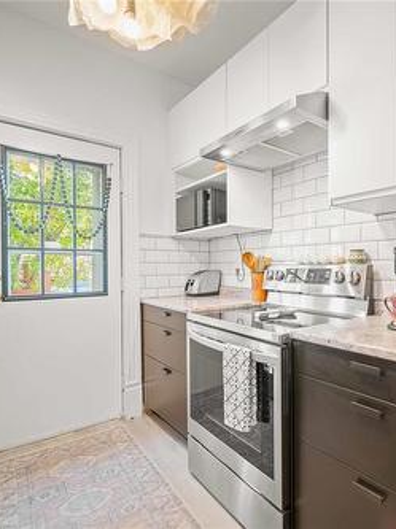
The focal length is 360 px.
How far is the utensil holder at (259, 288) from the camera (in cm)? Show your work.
Endpoints: (257, 271), (259, 304)
Actual size ≈ 21.6 cm
Size in pixels = √((259 − 257)² + (304 − 271)²) = 33 px
Distance from the camera = focal length × actual size / size in pixels = 360 × 21.6 / 33 = 235.6 cm
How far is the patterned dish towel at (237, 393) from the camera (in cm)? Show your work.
Endpoints: (239, 345), (241, 433)
Actual size ≈ 36.9 cm
Size in pixels = √((241 − 239)² + (433 − 345)²) = 88 px
Distance from the camera = focal length × actual size / size in pixels = 360 × 36.9 / 88 = 151.0 cm
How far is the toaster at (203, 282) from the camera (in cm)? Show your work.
Endpoints: (185, 283), (221, 283)
Actual size ≈ 28.5 cm
Size in pixels = 221 − 185 = 36 px
Distance from the camera = focal length × actual size / size in pixels = 360 × 28.5 / 36 = 285.0 cm
